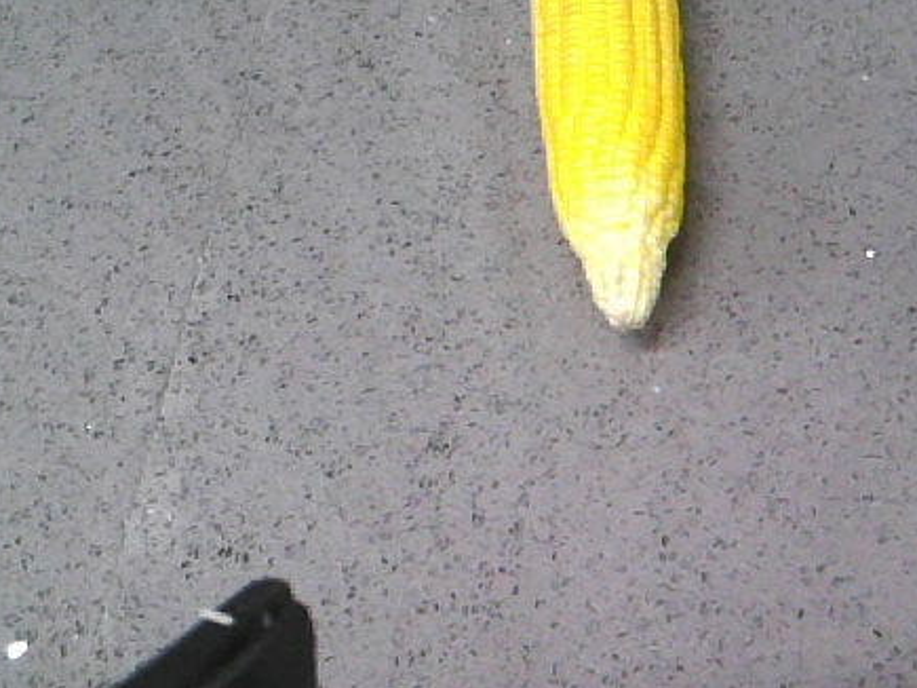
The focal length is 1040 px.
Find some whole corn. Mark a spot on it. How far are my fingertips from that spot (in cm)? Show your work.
Where the fingertips would meet: pixel (641, 646), depth ≈ 11.7 cm
Whole corn: pixel (614, 83), depth ≈ 32.0 cm
Ahead = object depth − fingertip depth = 32.0 − 11.7 = 20.3 cm
Right of the fingertips ≈ -0.3 cm
Down from the fingertips ≈ -11.8 cm
Total distance = √(ahead² + right² + down²) = √(20.3² + (-0.3)² + (-11.8)²) = 23.5 cm
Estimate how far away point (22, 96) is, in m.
0.38
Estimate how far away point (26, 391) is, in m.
0.32
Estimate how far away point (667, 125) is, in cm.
32.0
